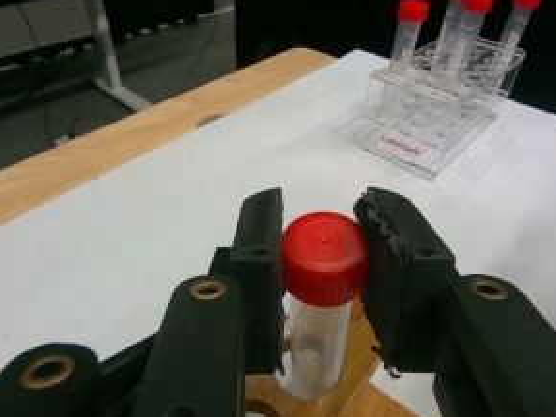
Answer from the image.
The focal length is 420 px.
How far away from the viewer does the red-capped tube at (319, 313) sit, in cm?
Around 8.8 centimeters.
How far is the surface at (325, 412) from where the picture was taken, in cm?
Its depth is about 12.0 centimeters.
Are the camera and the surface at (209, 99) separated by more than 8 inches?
Yes
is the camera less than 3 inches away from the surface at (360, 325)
No
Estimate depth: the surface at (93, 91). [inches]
Depth: 68.9 inches.
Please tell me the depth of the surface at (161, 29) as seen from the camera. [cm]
That's 234.5 centimeters.
